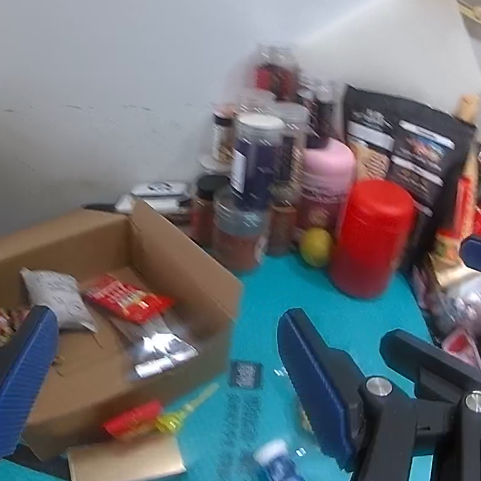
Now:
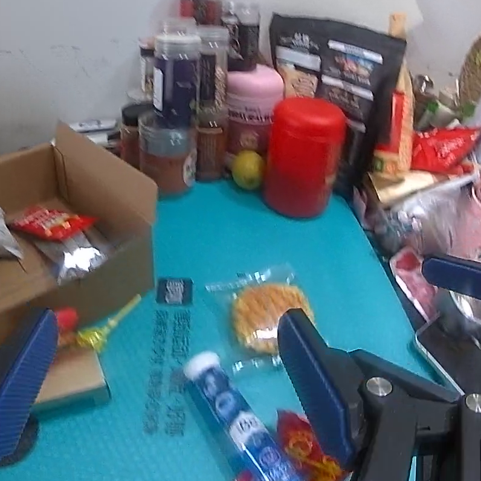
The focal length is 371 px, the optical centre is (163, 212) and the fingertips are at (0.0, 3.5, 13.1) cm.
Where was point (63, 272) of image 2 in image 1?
[143, 356]
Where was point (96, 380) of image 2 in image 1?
[176, 466]
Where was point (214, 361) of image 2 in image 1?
[283, 449]
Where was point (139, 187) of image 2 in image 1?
[223, 282]
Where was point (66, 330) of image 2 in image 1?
[149, 419]
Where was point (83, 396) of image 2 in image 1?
[162, 479]
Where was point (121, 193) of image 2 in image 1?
[203, 283]
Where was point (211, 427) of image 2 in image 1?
out of view
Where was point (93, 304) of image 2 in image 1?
[173, 390]
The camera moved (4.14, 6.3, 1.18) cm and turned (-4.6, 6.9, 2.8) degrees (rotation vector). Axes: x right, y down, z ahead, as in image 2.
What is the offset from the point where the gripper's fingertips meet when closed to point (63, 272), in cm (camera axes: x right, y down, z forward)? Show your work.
In image 1: (143, 356)
Lens distortion: too large to triangulate
Depth by eye ≈ 36.7 cm
Right of the camera ≈ -10.2 cm
Down from the camera ≈ 6.2 cm
From the fingertips = (right, down, depth) − fingertips = (-10.2, 6.2, 36.7) − (0.0, 3.5, 13.1) = (-10.2, 2.7, 23.6) cm
If I closed now, would that point be between the fingertips? no
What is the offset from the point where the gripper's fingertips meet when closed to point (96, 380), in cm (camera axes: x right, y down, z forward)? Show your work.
In image 1: (176, 466)
Lens distortion: too large to triangulate
Depth by eye ≈ 27.0 cm
Right of the camera ≈ -5.4 cm
Down from the camera ≈ 13.4 cm
From the fingertips = (right, down, depth) − fingertips = (-5.4, 13.4, 27.0) − (0.0, 3.5, 13.1) = (-5.4, 9.9, 13.9) cm
If I closed now, would that point be between the fingertips? no
